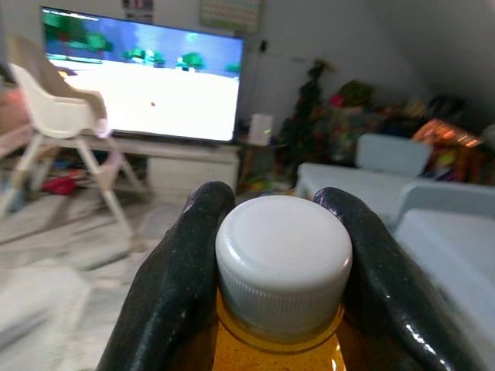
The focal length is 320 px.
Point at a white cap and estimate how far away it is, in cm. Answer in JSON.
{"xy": [284, 250], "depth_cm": 6.1}
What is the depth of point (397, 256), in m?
0.063
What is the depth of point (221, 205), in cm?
7.9
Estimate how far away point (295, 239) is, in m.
0.064
